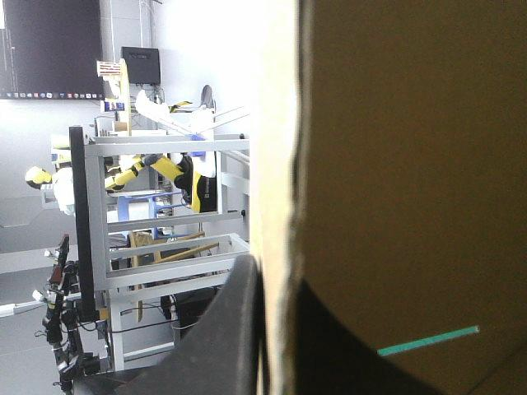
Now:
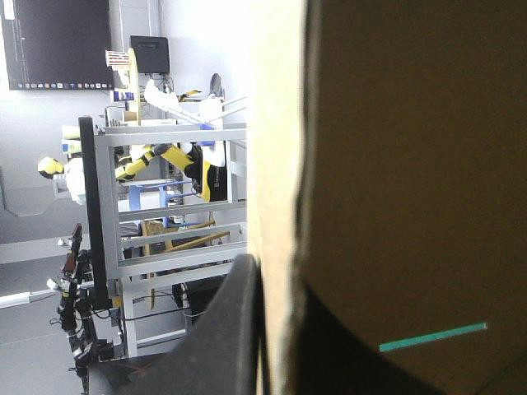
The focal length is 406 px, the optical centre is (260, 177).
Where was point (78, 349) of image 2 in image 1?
[63, 362]
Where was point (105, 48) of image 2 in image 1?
[96, 58]
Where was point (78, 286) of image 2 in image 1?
[65, 298]
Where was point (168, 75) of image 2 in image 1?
[159, 86]
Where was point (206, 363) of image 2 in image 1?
on the gripper
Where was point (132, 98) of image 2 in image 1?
[122, 108]
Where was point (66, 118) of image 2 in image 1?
[55, 127]
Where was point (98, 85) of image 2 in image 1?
[88, 96]
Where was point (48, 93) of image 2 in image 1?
[37, 102]
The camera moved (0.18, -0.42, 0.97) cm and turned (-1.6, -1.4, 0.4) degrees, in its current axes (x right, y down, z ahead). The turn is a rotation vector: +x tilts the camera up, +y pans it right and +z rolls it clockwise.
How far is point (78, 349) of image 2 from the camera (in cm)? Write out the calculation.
In image 1: (63, 362)
Lens distortion: small
Without the rotation = (63, 362) rotated by (1.6, 1.4, -0.4) degrees = (79, 348)
Parallax in x = 79 - 78 = 1 px, too small to triangulate
Depth by eye ≈ 241.8 cm
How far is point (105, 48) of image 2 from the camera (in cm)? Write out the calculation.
In image 1: (96, 58)
Lens distortion: small
Without the rotation = (96, 58) rotated by (1.6, 1.4, -0.4) degrees = (105, 48)
Parallax in x = 105 - 105 = 0 px, too small to triangulate
Depth by eye ≈ 421.0 cm
